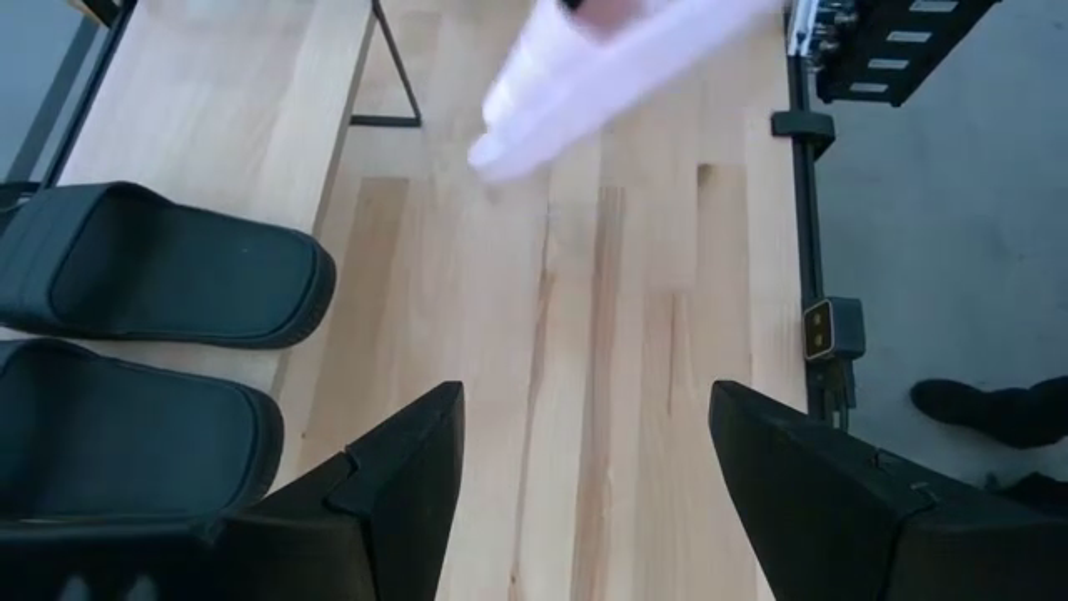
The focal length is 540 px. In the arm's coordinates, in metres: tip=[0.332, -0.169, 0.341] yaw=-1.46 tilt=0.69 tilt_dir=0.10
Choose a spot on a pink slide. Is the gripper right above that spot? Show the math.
Pink slide: pixel (576, 74)
Going straight down, the gripper lands at: (548, 474)
Offset right in the picture ~ 0.009 m
Offset up in the picture ~ 0.168 m
Picture right, in the arm's axes = (cos(yaw), sin(yaw)) = (cos(-1.46), sin(-1.46)) = (0.111, -0.994)
Picture up, in the arm's axes = (-sin(yaw), cos(yaw)) = (0.994, 0.111)
Move = offset right * picture right + offset up * picture up = 0.009 * (0.111, -0.994) + 0.168 * (0.994, 0.111) = (0.168, 0.010) m
New position = tip + move = (0.332, -0.169) + (0.168, 0.010) = (0.500, -0.159) m
Length of the move = sqrt(0.168**2 + 0.010**2) = 0.168 m
Lined up (within 0.02 m)? 0.168 >= 0.02, so no
